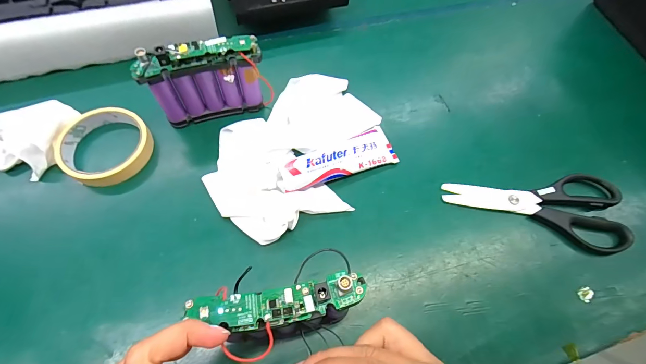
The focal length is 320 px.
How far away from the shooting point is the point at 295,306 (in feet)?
0.66

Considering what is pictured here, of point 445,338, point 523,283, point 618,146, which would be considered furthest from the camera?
point 618,146

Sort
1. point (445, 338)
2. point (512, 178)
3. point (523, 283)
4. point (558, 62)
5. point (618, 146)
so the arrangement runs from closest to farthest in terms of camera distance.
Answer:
point (445, 338), point (523, 283), point (512, 178), point (618, 146), point (558, 62)

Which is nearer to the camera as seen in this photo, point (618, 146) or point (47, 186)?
point (47, 186)

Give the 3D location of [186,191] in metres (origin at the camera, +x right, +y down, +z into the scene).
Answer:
(-0.145, 0.010, 0.335)

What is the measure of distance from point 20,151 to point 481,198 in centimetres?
47.0

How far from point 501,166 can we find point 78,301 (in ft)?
1.47

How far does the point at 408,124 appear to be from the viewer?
382 mm

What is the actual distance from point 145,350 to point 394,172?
274 millimetres

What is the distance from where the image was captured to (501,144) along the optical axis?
0.38 meters

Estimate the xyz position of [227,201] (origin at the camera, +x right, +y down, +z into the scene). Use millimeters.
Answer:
(-97, 19, 323)

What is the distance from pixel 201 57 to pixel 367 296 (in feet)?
0.90

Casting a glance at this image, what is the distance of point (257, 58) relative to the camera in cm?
31.6

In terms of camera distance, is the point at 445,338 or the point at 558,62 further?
the point at 558,62

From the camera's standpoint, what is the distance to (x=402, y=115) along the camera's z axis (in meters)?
0.39

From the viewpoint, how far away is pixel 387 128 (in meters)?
0.38

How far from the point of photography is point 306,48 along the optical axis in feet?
1.45

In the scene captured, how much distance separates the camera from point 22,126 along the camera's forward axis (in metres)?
0.32

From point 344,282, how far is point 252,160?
0.617ft

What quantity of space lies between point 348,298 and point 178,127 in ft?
0.91

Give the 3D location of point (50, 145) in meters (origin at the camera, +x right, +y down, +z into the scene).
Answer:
(-0.279, -0.037, 0.323)

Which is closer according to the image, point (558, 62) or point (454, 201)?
point (454, 201)

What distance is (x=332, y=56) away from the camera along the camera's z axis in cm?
44.3
